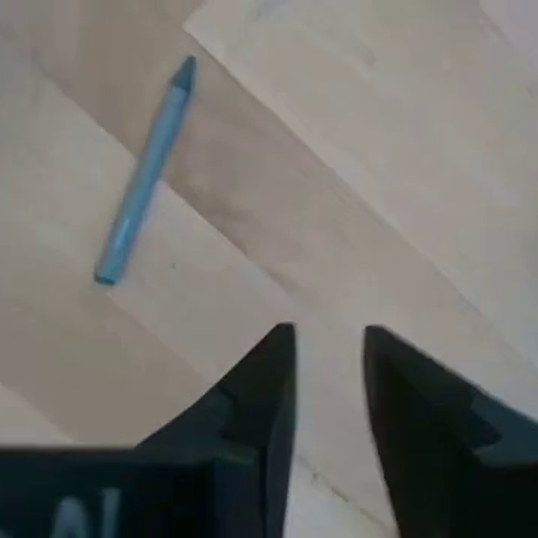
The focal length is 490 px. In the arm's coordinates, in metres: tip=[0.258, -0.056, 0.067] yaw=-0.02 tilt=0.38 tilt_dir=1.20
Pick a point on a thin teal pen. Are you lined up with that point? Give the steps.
Thin teal pen: at (166, 124)
Going straight down, the gripper lands at: (285, 312)
Error right in the image ≈ -0.045 m
Error up in the image ≈ 0.070 m
Image right, in the arm's axes = (cos(yaw), sin(yaw)) = (cos(-0.02), sin(-0.02)) = (1.000, -0.020)
Image up, in the arm's axes = (-sin(yaw), cos(yaw)) = (0.020, 1.000)
Move = error right × image right + error up × image up = -0.045 × (1.000, -0.020) + 0.070 × (0.020, 1.000) = (-0.044, 0.071) m
Target = tip + move = (0.258, -0.056) + (-0.044, 0.071) = (0.214, 0.015) m
Distance to move = √((-0.044)² + 0.071²) = 0.084 m
Lined up (within 0.02 m)? 0.084 ≥ 0.02, so no
